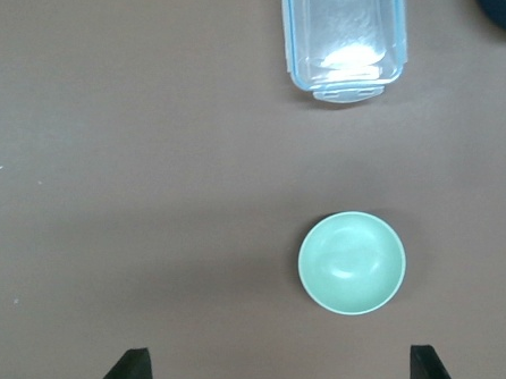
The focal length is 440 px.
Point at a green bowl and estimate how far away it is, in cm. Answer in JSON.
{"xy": [351, 261], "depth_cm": 60.5}
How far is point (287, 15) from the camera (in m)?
0.505
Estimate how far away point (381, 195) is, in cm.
59.7
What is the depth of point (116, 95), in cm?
59.1
